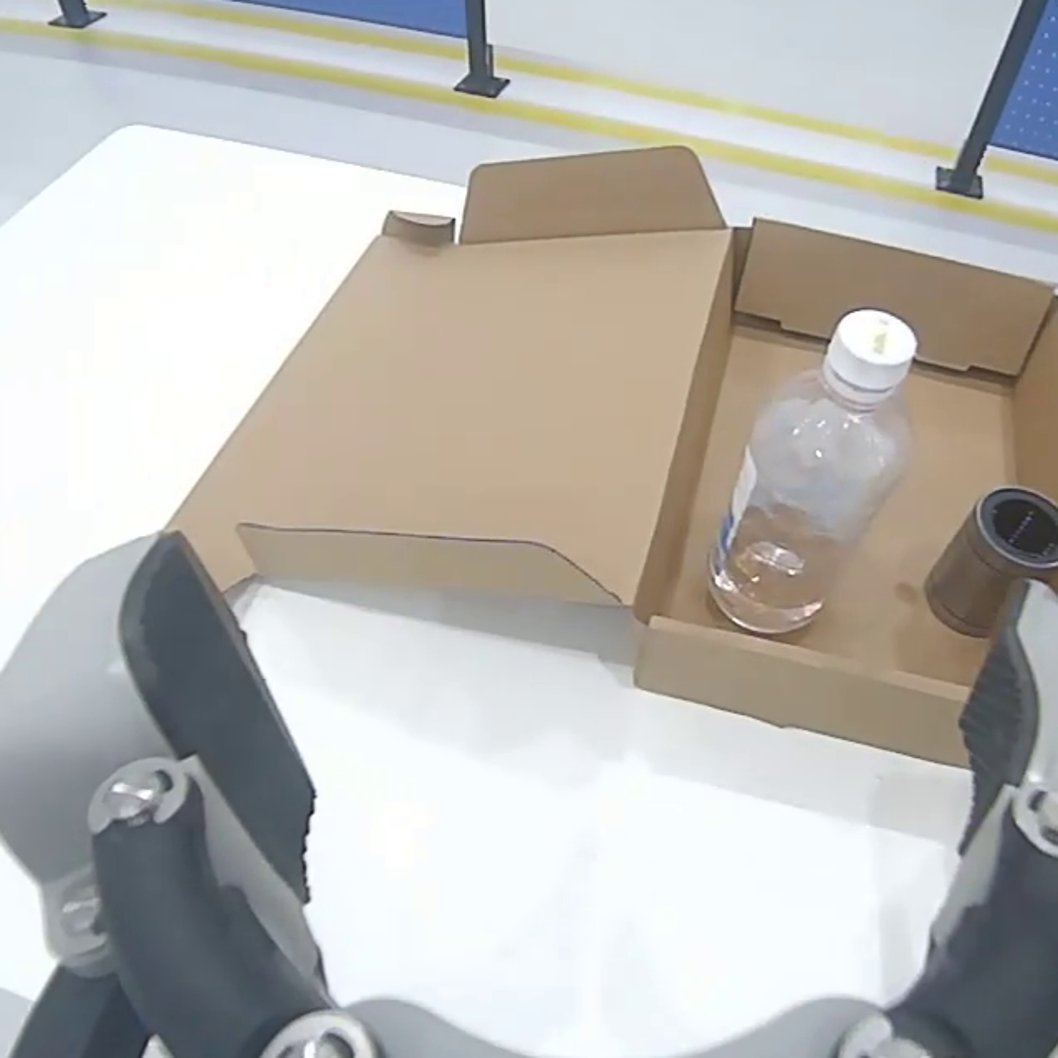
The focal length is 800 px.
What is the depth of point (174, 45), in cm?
244.0
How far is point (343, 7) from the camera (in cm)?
235.1
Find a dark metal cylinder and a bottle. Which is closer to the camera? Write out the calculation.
Dark metal cylinder: pixel (1017, 530), depth ~ 40.7 cm
Bottle: pixel (827, 452), depth ~ 31.6 cm
Comparison: 31.6 < 40.7
Answer: bottle
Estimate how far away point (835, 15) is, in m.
2.015
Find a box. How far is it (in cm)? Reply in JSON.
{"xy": [525, 403], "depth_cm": 45.2}
